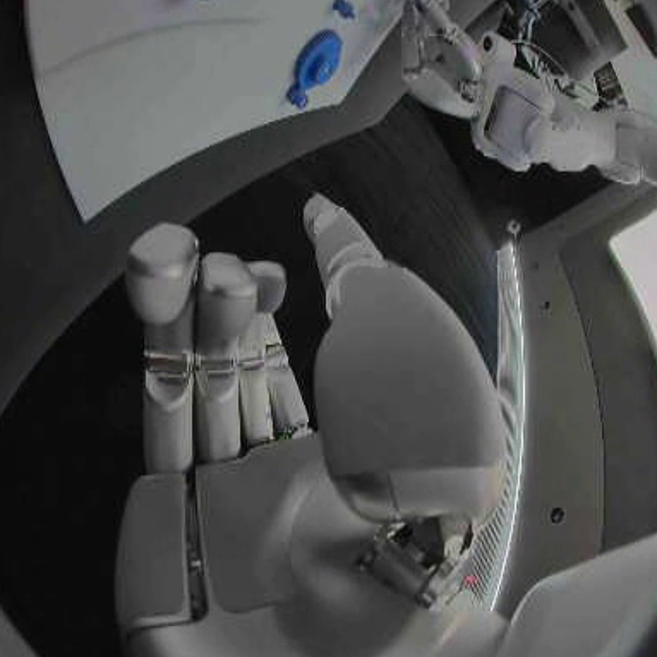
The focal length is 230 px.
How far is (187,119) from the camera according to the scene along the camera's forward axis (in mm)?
132

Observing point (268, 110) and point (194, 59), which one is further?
point (268, 110)

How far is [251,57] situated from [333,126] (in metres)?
0.327

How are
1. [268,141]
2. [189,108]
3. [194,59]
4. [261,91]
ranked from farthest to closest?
1. [268,141]
2. [261,91]
3. [189,108]
4. [194,59]

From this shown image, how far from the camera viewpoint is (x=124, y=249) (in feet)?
0.638

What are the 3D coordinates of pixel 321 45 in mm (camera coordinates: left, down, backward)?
(3, -219, -156)

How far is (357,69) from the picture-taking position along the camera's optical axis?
0.845ft

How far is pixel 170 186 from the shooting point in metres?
0.195

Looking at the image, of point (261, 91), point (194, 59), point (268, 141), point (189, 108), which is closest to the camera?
point (194, 59)

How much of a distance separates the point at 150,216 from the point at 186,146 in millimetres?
93

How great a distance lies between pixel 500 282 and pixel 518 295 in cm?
38.0

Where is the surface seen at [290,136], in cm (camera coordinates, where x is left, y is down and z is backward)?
(5.8, -24.8, -31.7)

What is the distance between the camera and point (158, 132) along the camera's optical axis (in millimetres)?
118

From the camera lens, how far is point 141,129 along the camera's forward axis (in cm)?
10.2

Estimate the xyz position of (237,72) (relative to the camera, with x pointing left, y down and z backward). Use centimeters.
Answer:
(7.2, -16.6, -13.1)

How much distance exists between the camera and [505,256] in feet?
8.929

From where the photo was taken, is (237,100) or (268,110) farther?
(268,110)

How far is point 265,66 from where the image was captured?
0.475 ft

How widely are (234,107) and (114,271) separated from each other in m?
0.207

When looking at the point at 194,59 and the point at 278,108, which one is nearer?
the point at 194,59

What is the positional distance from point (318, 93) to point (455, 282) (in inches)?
65.89

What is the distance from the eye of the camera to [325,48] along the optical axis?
162 mm

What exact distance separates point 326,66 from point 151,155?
189 mm
